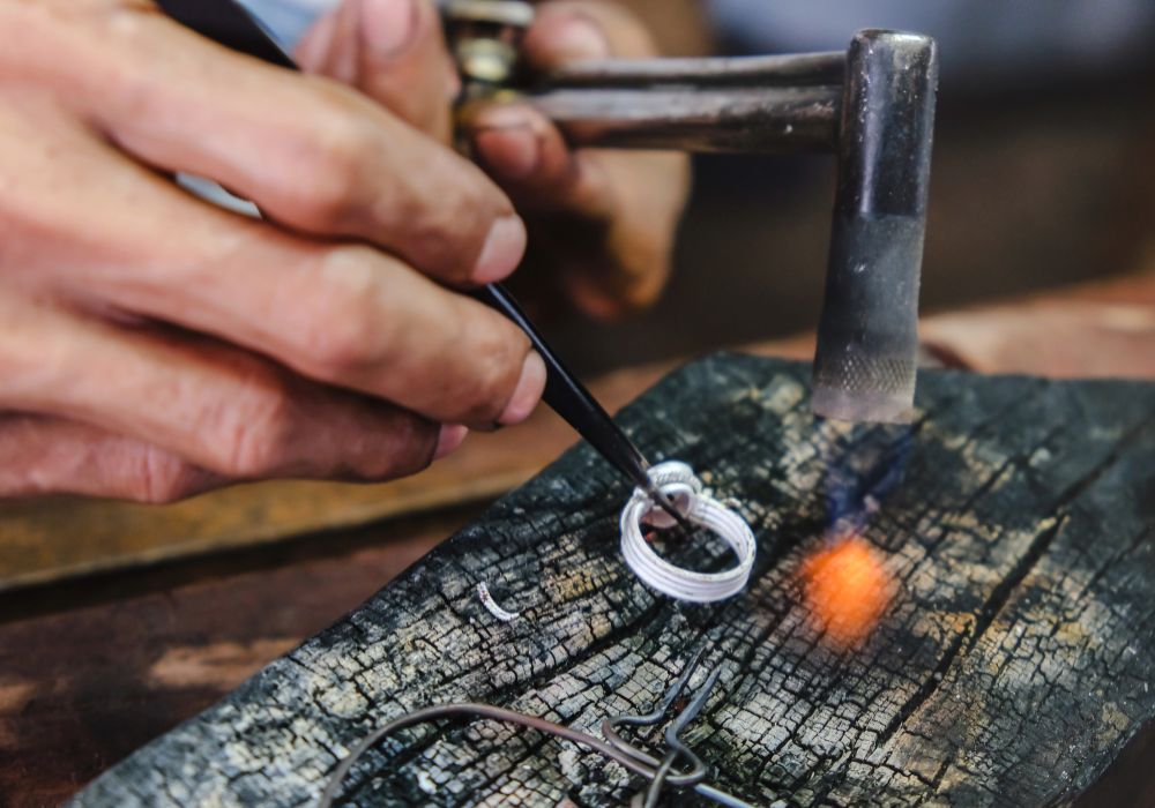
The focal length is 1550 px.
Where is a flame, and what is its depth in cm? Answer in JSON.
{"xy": [846, 590], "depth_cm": 23.0}
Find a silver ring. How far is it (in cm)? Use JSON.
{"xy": [698, 515], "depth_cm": 23.6}
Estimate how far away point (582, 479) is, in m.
0.239
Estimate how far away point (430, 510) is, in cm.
28.7
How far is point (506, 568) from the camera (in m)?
0.220
